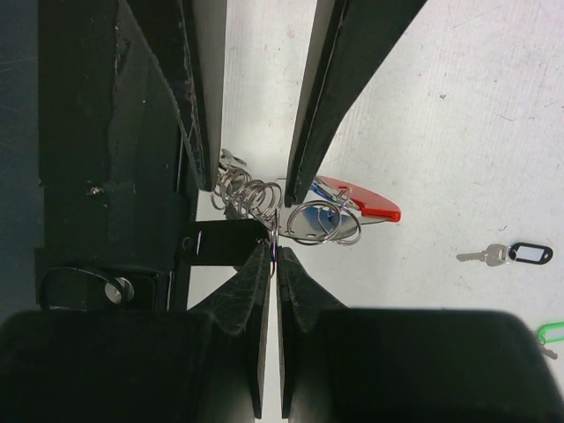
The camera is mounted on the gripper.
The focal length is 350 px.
Tell me the distance from the camera to the plain silver key @ <484, 255>. Measure in mm.
Approximately 369 mm

Judging from the image, how far is the spot at pixel <477, 397> from the plain silver key @ <484, 255>? Measure in mm.
Approximately 398 mm

Hey, which is nearer the camera, the spot at pixel <477, 397> or the spot at pixel <460, 91>?
The spot at pixel <477, 397>

Guess how far the spot at pixel <460, 215> is from the lens. Measure in mm.
Approximately 360 mm

The small black-outlined key tag @ <530, 254> is how far from the spot at pixel <47, 193>? Measure in mm.
Approximately 506 mm

What is the depth value of the small black-outlined key tag @ <530, 254>? Measure in mm.
Approximately 367 mm

What is the Euclidean distance between the spot at pixel <127, 217> and the spot at pixel <341, 137>? Measure in mm.
Approximately 229 mm

Depth of the spot at pixel <341, 137> from the viewer? Measure in mm.
Approximately 340 mm

